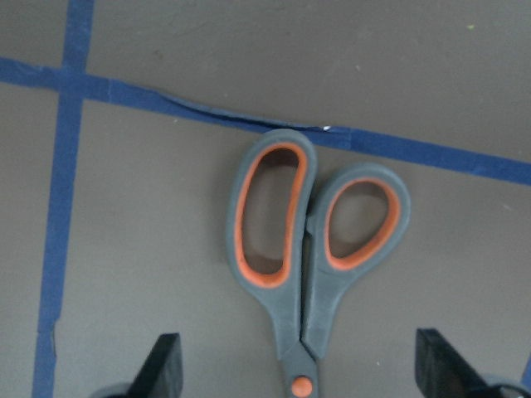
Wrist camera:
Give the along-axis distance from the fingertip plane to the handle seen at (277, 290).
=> 0.018 m more.
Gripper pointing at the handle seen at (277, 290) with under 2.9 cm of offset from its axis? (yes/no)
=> Yes.
